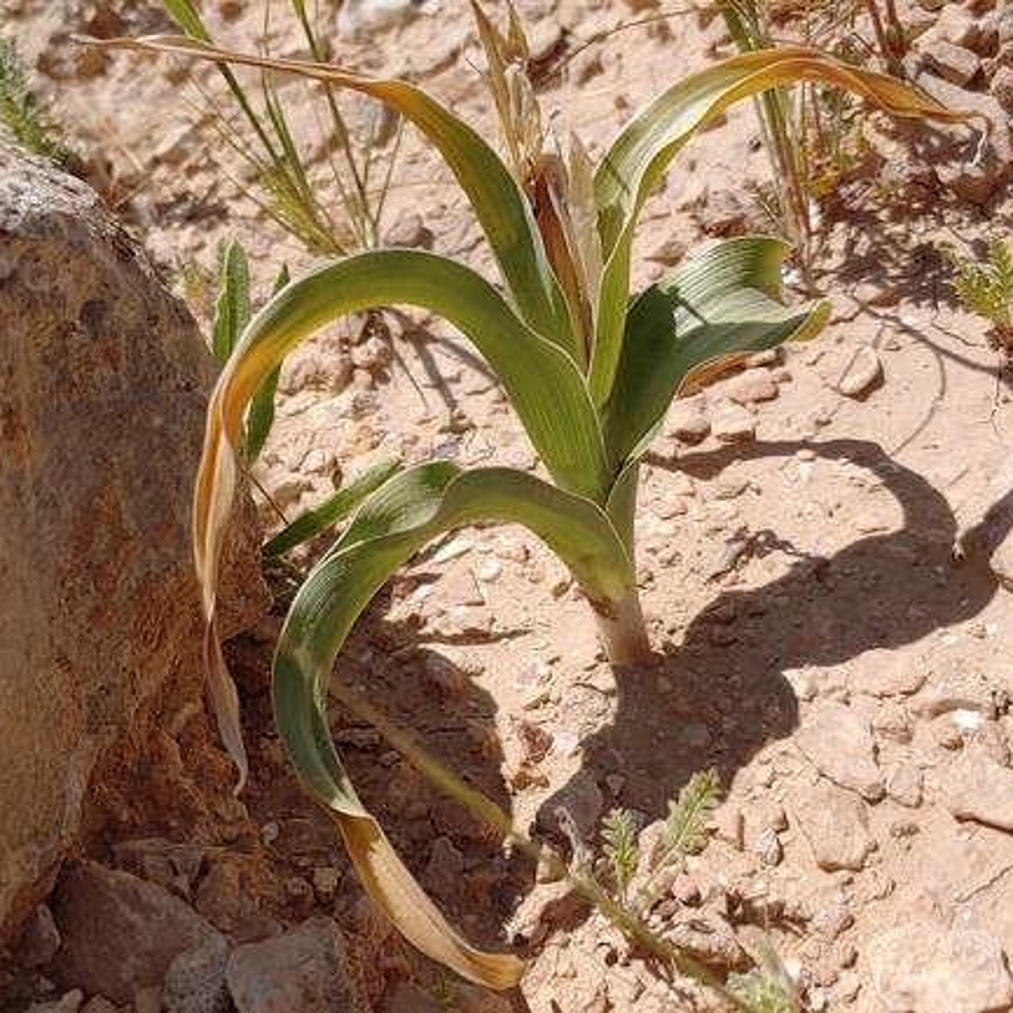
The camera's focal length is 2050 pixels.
In this picture, how far from the camera is the small stone at x=300, y=972?
A) 83.9 cm B) 231.2 cm C) 50.6 cm D) 139.3 cm
C
The spot at x=892, y=623 is how far from the green grass blade at x=459, y=157?
A) 70.9 cm B) 36.5 cm C) 18.8 cm
C
is the gray rock at x=843, y=749 nearer to camera compared to the spot at x=1002, y=19
A) No B) Yes
B
Tell me the distance between the green leaf at x=347, y=602 and the small stone at x=300, y=972.
A) 20.1 cm B) 9.3 cm C) 2.0 cm D) 4.3 cm
B
Tell me how far into the scene the green leaf at x=347, y=602 sits, measured from the camera.
A) 52.4 cm B) 93.4 cm C) 29.4 cm
A
What's the z-distance of the green grass blade at x=459, y=157 from the camera?
A) 27.0 cm B) 55.5 cm C) 13.1 cm
B
